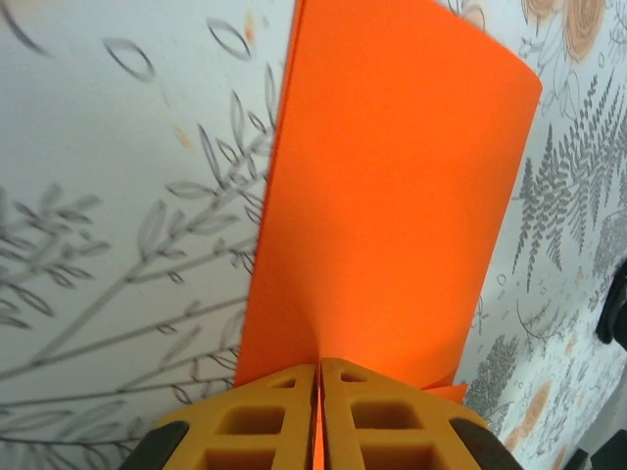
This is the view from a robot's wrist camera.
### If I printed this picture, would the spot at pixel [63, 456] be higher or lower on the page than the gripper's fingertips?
The spot at pixel [63, 456] is lower in the picture.

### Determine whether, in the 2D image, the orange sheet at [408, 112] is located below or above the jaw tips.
The orange sheet at [408, 112] appears above the jaw tips in the 2D image.

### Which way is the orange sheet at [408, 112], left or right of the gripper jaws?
Right, as far as I can tell.

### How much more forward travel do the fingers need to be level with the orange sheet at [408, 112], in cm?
The orange sheet at [408, 112] is 2.6 cm ahead.

